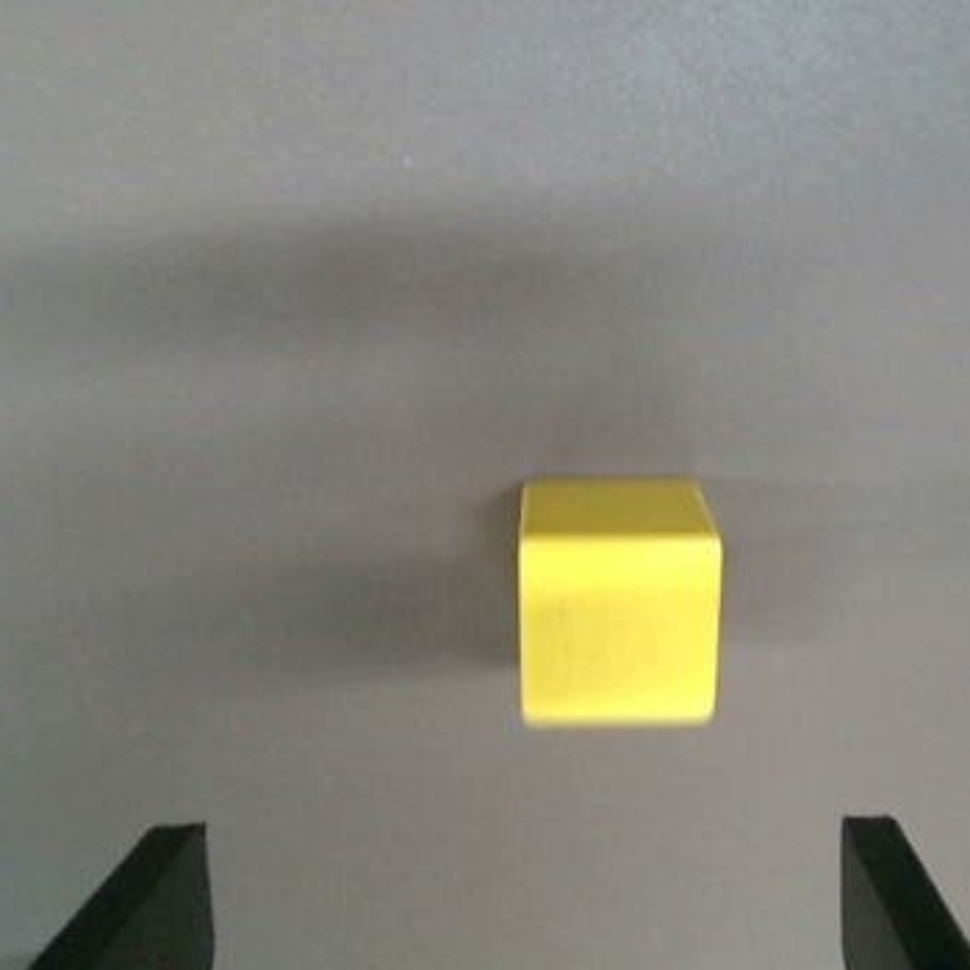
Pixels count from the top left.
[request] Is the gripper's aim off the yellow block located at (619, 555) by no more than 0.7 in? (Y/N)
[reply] N
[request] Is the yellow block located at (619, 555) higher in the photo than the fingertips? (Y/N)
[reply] Y.
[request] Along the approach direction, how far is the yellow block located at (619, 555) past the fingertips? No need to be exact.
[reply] 0.09 m forward.
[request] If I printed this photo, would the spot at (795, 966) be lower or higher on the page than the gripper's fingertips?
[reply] Lower.
